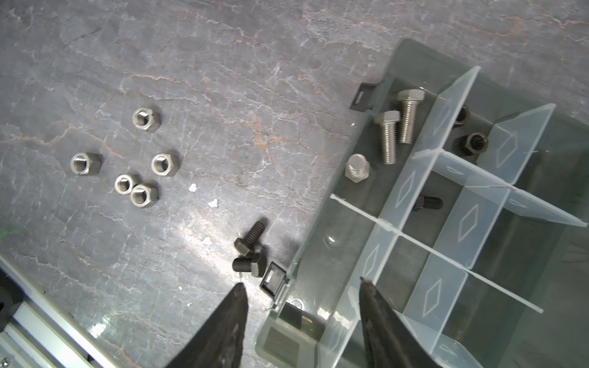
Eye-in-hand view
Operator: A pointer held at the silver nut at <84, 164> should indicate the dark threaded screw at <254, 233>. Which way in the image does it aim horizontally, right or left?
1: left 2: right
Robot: 2
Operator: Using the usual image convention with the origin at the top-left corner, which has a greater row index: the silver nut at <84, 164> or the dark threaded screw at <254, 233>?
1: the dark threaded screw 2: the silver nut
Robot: 1
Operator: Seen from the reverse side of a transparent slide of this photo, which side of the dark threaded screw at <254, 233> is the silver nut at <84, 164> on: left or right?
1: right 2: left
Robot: 1
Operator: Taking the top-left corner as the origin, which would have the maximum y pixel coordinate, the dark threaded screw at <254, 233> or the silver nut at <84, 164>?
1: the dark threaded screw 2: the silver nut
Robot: 1
